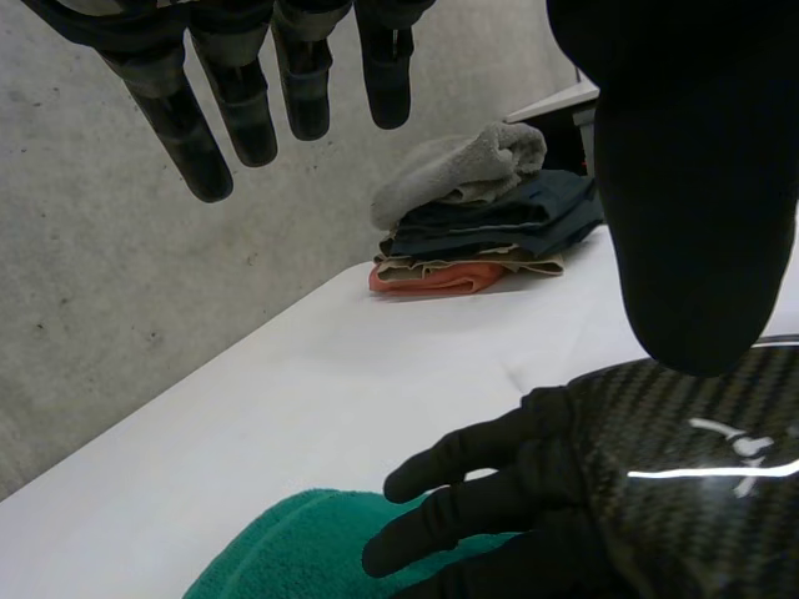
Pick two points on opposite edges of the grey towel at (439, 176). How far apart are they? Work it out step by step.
True size ≈ 22.9 cm
Endpoints: (375, 195), (546, 147)
Size in the image = √((546 − 375)² + (195 − 147)²) = 178 px
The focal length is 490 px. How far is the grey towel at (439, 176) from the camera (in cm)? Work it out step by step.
Distance from the camera = focal length × true size / size in the image = 490 × 22.9 / 178 = 63.0 cm
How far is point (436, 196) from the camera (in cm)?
60.9
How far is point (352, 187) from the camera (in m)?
1.045
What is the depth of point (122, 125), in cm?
66.3
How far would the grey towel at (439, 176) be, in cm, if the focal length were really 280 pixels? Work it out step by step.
Distance from the camera = focal length × true size / size in the image = 280 × 22.9 / 178 = 36.0 cm
